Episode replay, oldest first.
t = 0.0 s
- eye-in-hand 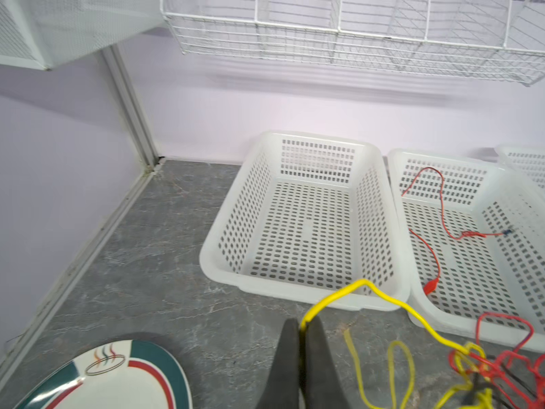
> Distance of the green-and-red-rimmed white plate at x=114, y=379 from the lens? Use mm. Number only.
303
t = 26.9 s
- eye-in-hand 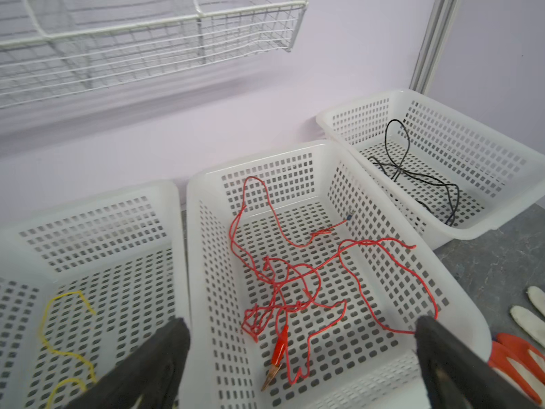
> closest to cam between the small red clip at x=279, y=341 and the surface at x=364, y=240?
small red clip at x=279, y=341
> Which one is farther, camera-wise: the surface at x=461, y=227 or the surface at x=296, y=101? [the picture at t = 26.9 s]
surface at x=296, y=101
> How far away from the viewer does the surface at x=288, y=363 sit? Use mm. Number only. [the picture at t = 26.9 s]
283
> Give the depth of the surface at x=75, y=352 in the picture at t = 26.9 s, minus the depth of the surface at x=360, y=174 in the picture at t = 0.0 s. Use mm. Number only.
-169
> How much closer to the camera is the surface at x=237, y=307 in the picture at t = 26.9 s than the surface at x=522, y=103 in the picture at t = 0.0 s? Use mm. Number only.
134
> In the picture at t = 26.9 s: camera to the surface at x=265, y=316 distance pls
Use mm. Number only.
323
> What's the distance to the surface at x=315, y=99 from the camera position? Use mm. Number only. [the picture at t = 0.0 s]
516
